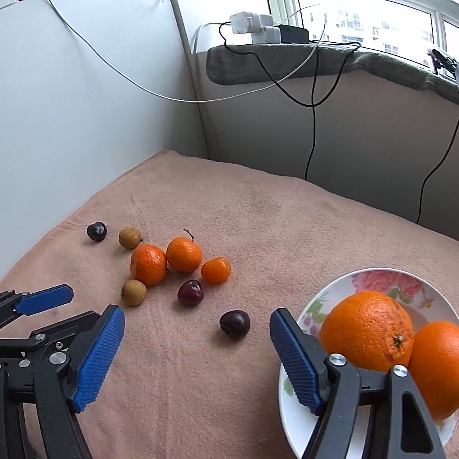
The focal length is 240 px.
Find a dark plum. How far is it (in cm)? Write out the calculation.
Pixel: (235, 323)
Endpoints: (225, 333), (246, 312)
Apparent size = sqrt((246 - 225)^2 + (333 - 312)^2) = 30 px
Actual size: about 2.4 cm
Depth = focal length * actual size / apparent size = 240 * 2.4 / 30 = 19.2 cm
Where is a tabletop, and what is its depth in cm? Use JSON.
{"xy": [194, 411], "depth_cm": 15.1}
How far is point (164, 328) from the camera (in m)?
0.207
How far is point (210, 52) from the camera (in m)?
0.369
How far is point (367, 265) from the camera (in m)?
0.201
